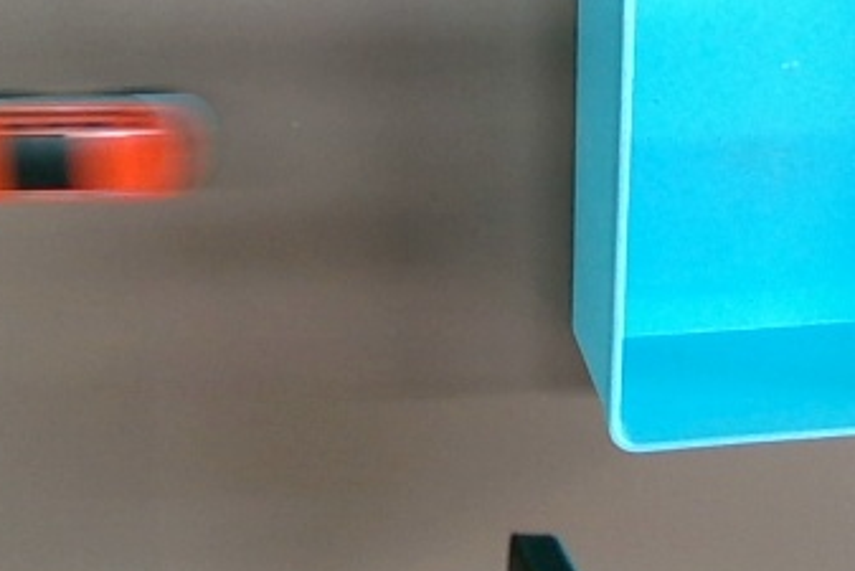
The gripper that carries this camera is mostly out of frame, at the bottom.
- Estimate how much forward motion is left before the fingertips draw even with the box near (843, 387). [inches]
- 12.5 in
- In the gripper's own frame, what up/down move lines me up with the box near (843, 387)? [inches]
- 2.8 in down
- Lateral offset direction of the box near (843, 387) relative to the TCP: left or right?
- right
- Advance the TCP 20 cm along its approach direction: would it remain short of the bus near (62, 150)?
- yes
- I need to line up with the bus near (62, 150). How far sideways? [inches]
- 4.1 in to the left
